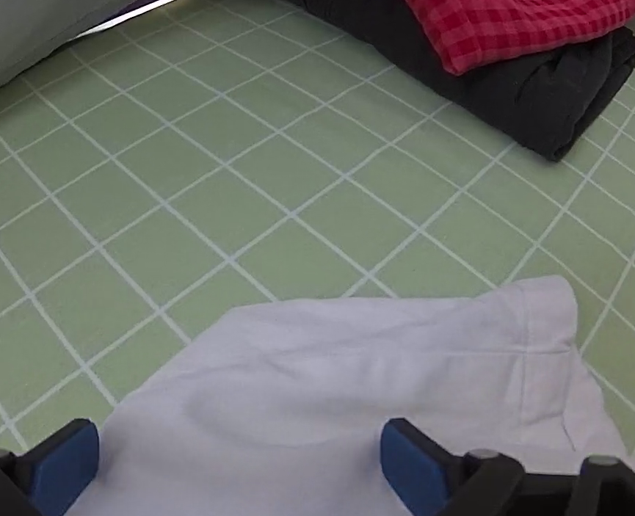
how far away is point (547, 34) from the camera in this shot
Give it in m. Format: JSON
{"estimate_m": 0.278}
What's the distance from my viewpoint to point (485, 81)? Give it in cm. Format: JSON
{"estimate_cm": 28.5}
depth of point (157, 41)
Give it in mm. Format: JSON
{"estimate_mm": 337}
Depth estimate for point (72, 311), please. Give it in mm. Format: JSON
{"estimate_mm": 208}
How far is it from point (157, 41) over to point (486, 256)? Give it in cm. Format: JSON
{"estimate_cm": 25.0}
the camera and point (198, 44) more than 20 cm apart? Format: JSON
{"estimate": true}
